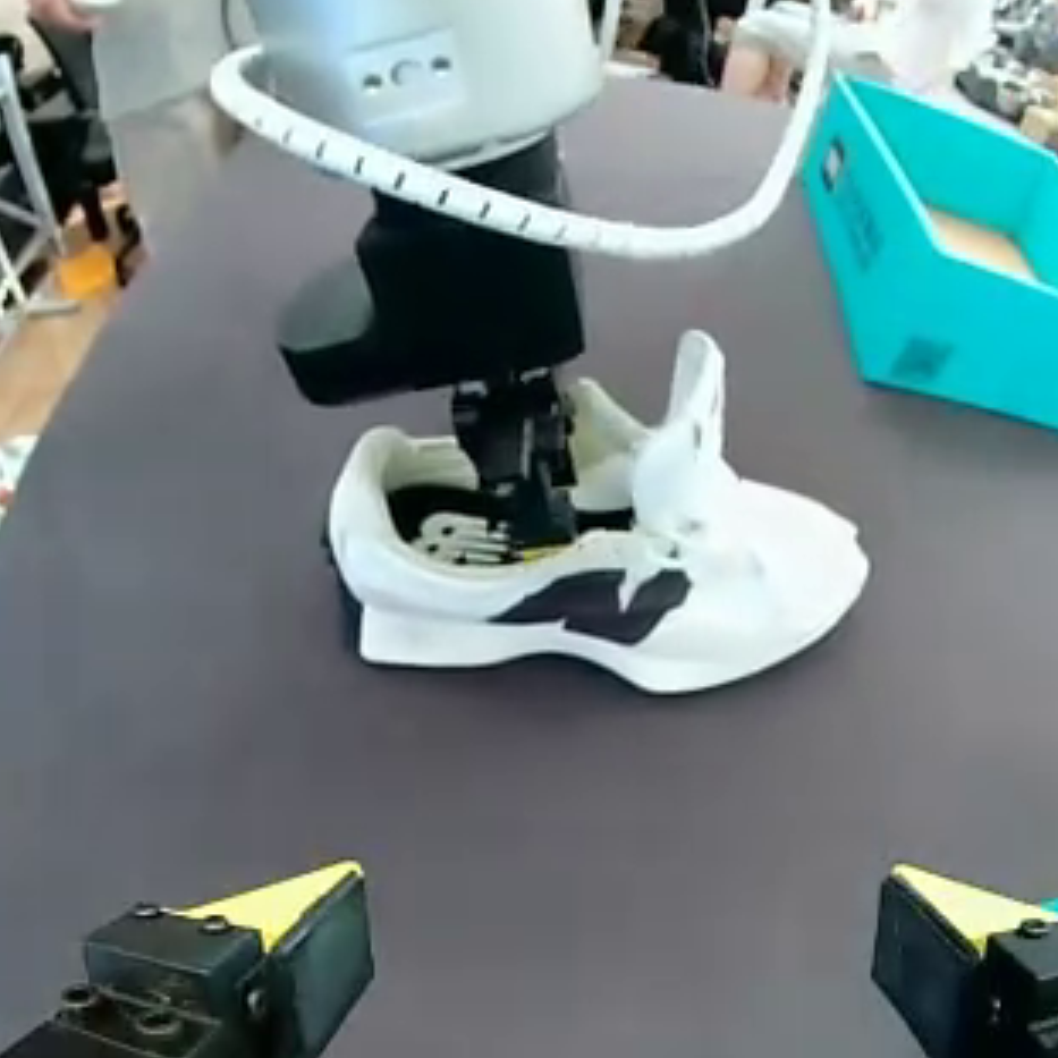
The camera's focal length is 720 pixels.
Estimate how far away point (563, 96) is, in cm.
15.4
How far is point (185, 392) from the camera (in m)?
0.432
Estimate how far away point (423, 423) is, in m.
0.449
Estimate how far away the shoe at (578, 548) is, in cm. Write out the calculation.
Actual size ≈ 22.9 cm
Endpoints: (360, 614), (774, 489)
Size in pixels = sqrt((774 - 360)^2 + (614 - 489)^2) = 432 px
Depth = focal length * actual size / size in pixels = 720 * 22.9 / 432 = 38.2 cm
